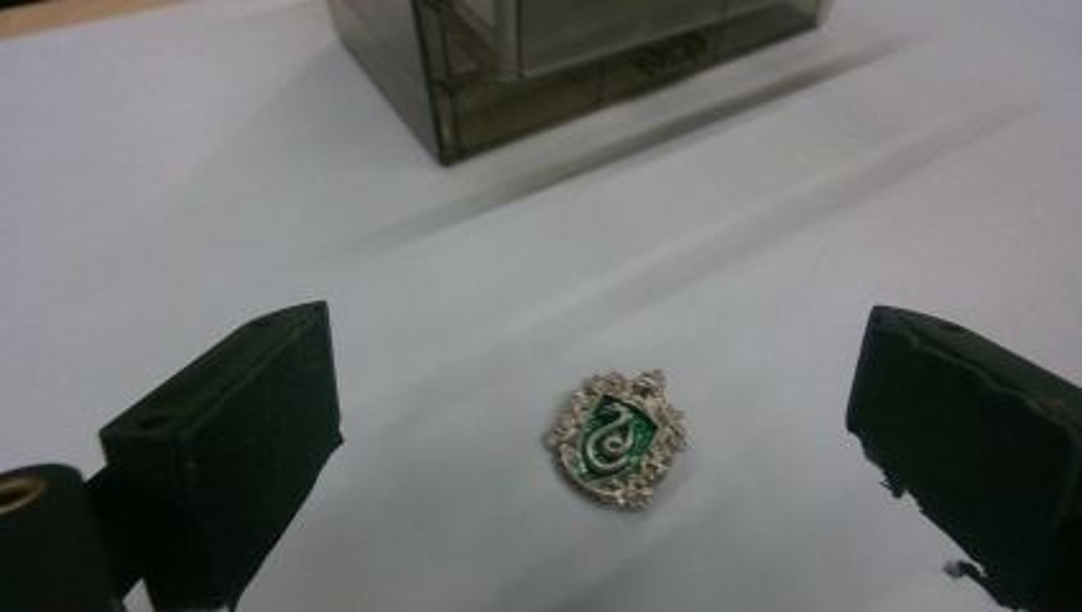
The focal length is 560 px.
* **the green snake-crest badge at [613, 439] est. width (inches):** 1.2
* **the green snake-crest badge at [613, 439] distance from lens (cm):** 15.2
